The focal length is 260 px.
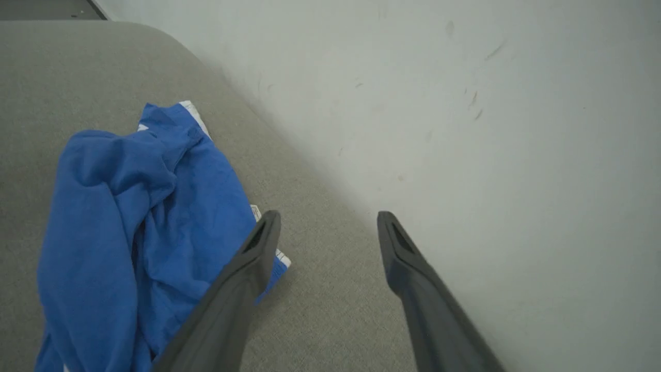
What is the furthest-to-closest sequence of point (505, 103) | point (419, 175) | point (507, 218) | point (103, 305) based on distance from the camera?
point (419, 175), point (507, 218), point (505, 103), point (103, 305)

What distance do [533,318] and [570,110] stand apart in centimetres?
30.1

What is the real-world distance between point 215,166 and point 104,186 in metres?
0.111

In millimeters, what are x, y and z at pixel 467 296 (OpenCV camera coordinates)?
(232, 188, 425)

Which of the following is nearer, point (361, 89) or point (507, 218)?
point (507, 218)

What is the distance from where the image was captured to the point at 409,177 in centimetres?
40.6

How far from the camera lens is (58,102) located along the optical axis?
30.1cm

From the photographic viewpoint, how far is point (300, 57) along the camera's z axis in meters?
0.450

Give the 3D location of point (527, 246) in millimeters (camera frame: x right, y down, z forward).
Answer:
(262, 82, 332)

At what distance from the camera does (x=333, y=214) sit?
382 mm

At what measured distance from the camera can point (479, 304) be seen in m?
0.416

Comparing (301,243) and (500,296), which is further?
(500,296)

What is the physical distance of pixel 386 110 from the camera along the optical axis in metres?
0.386

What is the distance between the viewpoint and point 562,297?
32.8cm

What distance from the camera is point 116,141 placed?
237mm

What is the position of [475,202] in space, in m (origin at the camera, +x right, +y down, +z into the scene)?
(0.203, 0.026, 0.353)

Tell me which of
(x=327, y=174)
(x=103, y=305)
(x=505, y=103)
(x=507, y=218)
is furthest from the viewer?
(x=327, y=174)

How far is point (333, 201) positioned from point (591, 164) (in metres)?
0.309

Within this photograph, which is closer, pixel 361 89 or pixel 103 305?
pixel 103 305

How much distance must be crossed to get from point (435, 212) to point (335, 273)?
192mm

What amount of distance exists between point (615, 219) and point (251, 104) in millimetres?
633

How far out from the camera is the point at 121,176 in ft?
0.762

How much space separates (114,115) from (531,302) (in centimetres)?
62.7
